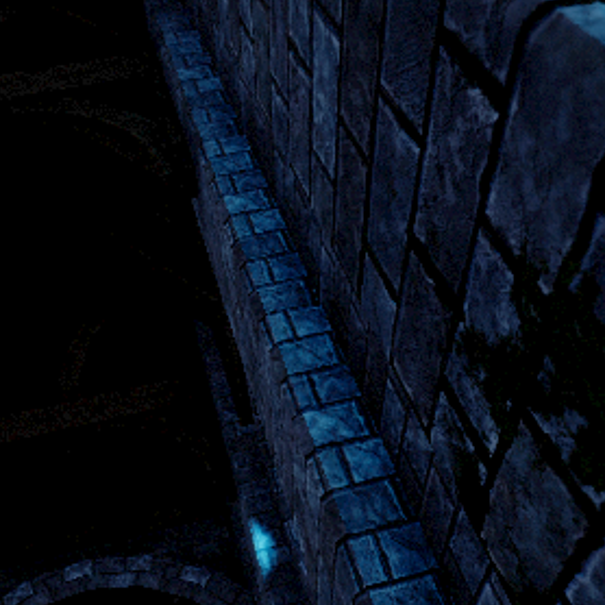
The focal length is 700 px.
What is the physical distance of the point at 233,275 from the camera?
366 centimetres

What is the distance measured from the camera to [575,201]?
2.43ft

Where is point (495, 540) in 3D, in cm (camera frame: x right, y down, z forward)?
(30, 38, 109)

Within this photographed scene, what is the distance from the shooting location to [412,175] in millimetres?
1133

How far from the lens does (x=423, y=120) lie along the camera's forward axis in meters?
1.06

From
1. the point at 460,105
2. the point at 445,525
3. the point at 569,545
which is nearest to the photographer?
the point at 569,545

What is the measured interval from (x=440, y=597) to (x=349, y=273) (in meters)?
1.23

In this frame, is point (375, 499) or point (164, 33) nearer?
point (375, 499)

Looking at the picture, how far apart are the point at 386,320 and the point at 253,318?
75.4 inches

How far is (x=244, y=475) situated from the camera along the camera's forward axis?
6.86 metres

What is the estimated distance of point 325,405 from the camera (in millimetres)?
2748

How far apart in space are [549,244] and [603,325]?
0.38ft

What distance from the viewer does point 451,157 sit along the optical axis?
0.99m

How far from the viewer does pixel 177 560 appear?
9.39 m

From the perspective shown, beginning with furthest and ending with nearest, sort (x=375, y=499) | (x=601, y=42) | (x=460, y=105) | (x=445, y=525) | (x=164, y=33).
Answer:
(x=164, y=33) > (x=375, y=499) > (x=445, y=525) > (x=460, y=105) > (x=601, y=42)

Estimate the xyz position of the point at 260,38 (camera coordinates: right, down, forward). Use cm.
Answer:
(-13, -72, 198)

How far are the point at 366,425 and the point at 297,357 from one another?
1.43 ft

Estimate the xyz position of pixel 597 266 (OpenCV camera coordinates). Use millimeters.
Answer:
(292, -32, 726)

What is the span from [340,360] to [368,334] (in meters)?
0.42

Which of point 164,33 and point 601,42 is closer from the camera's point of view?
point 601,42

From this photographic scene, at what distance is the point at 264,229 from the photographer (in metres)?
3.55

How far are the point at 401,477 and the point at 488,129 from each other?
1.81 m
